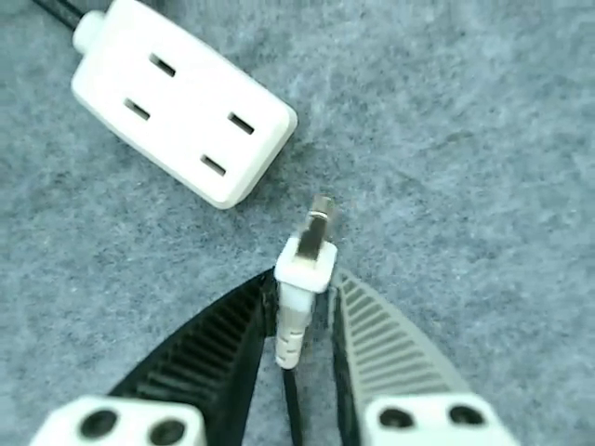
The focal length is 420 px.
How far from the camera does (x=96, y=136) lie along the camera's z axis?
12.1 centimetres

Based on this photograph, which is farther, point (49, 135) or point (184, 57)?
point (49, 135)

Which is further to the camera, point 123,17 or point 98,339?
point 98,339

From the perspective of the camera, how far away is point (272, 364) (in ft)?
0.456

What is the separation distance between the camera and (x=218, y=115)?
0.098 metres

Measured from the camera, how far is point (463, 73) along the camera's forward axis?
0.374 ft

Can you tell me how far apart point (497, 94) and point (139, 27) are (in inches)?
3.65

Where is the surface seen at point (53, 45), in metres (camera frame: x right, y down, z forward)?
(-0.067, -0.049, 0.116)

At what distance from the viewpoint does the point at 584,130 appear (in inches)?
4.57

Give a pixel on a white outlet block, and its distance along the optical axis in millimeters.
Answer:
[181,98], 98 millimeters

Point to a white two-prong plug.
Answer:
[306, 268]

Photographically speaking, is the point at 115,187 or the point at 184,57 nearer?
the point at 184,57

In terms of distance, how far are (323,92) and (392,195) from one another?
1.40 inches

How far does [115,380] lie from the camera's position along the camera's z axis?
14.2 centimetres

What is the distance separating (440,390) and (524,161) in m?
0.072

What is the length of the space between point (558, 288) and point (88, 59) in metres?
0.143

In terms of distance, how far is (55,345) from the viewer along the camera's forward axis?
5.45 inches

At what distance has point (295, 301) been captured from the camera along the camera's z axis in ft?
0.368

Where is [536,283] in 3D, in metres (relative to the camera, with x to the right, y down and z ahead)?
(0.072, 0.018, 0.128)
